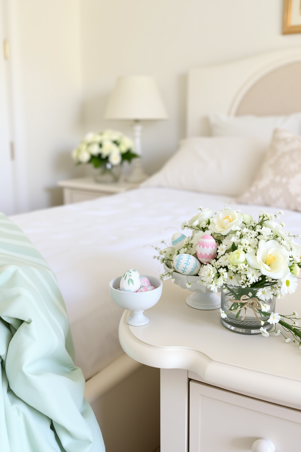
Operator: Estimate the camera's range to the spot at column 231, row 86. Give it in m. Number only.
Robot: 2.76
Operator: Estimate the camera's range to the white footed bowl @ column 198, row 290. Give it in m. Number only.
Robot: 1.30
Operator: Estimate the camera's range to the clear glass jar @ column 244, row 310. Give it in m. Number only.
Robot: 1.23
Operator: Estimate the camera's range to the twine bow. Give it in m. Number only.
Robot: 1.22
